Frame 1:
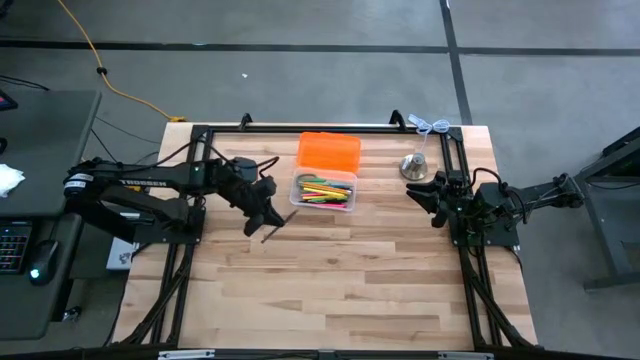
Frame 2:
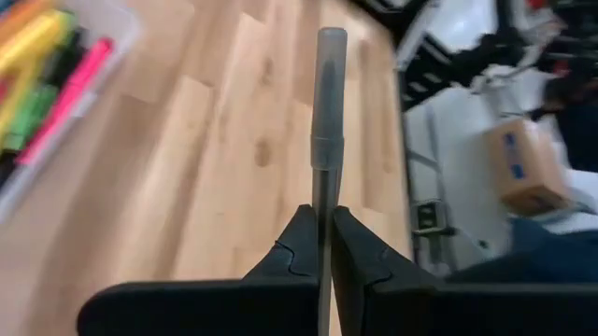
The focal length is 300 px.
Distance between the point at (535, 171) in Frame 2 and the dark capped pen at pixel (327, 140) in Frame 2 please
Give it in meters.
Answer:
3.18 metres
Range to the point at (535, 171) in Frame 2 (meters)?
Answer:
2.57 metres
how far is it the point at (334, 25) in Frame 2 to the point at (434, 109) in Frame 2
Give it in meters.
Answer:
2.51 metres
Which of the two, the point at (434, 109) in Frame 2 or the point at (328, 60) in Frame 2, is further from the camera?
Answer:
the point at (434, 109) in Frame 2
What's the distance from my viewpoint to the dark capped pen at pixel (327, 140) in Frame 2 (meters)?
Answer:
0.09 metres
